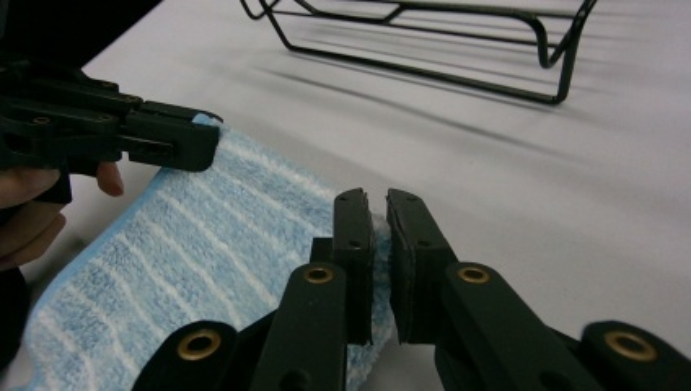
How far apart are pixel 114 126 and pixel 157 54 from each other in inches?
9.86

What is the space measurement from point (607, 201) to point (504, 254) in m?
0.043

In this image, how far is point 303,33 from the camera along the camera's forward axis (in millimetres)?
282

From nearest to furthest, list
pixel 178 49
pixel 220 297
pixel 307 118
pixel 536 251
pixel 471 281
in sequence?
pixel 471 281, pixel 536 251, pixel 220 297, pixel 307 118, pixel 178 49

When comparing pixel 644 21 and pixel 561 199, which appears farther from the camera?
pixel 644 21

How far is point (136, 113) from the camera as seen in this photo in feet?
0.562

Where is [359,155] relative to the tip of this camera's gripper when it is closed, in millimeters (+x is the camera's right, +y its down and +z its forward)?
(-1, -28, 77)

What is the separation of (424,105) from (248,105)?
0.421ft

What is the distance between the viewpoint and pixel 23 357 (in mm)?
193

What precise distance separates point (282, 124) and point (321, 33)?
9.4 cm

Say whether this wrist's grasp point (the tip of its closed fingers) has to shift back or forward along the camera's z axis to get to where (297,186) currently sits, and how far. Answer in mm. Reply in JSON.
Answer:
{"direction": "forward", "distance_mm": 55}

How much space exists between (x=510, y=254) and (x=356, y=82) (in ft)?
0.467

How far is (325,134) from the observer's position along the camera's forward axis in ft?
0.680

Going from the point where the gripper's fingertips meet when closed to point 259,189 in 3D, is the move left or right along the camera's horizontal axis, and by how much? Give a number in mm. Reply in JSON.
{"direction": "left", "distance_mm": 50}

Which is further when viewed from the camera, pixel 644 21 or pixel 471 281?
pixel 644 21

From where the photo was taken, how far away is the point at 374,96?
211mm

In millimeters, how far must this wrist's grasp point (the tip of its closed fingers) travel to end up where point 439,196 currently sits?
58

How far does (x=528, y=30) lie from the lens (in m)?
0.197

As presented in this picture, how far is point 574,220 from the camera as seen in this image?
133 mm

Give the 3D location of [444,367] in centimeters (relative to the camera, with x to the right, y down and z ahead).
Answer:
(2.2, 3.8, 7.8)

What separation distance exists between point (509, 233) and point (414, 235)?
2.89 inches

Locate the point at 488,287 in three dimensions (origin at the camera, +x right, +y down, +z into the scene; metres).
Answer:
(0.027, 0.018, 0.067)

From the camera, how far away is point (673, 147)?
13.5 cm

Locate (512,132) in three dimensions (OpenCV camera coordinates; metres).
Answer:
(0.078, -0.029, 0.164)

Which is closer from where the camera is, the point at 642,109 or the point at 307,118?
the point at 642,109

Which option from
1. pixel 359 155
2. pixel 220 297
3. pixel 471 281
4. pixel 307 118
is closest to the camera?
pixel 471 281

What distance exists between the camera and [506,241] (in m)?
0.138
